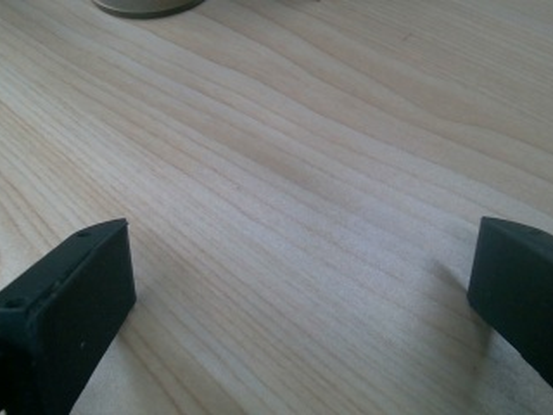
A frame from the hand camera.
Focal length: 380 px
- Can you tell how much farther the camera is from point x=275, y=322 than from point x=99, y=332?
A. 2.7 centimeters B. 6.9 centimeters C. 4.3 centimeters
- A
- Which is more close to camera, point x=133, y=301 or point x=156, y=31?
A. point x=133, y=301 B. point x=156, y=31
- A
- Find the distance between point x=291, y=280 and the camera.
A. 14.8 centimeters B. 10.2 centimeters C. 21.5 centimeters
- B
- Point x=16, y=139 — depth?
A. 6.5 centimeters B. 12.2 centimeters
- B
- Depth to point x=417, y=139, please.
A. 12.6 centimeters B. 6.5 centimeters C. 24.5 centimeters
- A
- how far between point x=417, y=139 and point x=99, y=332
A. 10.9 centimeters B. 5.2 centimeters
- A
- Point x=275, y=322 to point x=156, y=31, how far?
A. 25.3 centimeters B. 106.0 centimeters C. 51.8 centimeters D. 12.3 centimeters
- D
